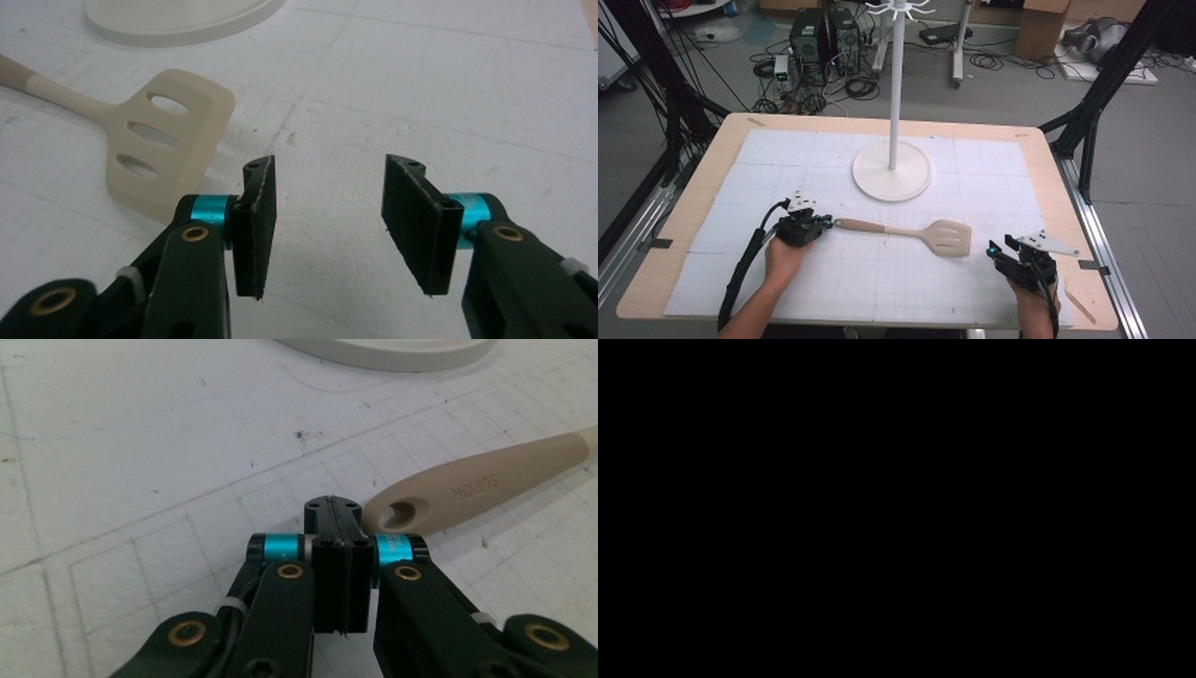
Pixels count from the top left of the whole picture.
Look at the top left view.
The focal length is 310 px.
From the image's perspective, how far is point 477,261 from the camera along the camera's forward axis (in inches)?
2.73

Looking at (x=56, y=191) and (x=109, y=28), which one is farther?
(x=109, y=28)

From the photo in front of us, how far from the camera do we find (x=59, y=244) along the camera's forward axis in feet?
0.50

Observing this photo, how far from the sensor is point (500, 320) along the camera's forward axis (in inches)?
2.37

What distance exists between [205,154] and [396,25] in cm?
21.4

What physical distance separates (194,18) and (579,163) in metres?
0.30

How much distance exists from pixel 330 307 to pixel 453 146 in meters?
0.12

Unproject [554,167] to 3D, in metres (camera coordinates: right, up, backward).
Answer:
(0.142, 0.001, -0.168)

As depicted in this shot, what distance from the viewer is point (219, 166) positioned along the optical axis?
0.587 ft

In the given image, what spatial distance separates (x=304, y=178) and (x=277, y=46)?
139 mm

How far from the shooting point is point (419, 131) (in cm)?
18.9

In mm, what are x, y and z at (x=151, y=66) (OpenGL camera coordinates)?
(-119, 82, -246)

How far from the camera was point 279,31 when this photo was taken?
0.890 ft

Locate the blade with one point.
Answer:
[166,133]

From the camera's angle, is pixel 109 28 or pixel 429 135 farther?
pixel 109 28

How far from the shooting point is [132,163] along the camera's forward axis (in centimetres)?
18.0

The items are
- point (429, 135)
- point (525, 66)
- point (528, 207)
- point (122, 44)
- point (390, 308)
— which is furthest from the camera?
point (122, 44)

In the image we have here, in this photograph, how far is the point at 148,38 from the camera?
0.852 ft
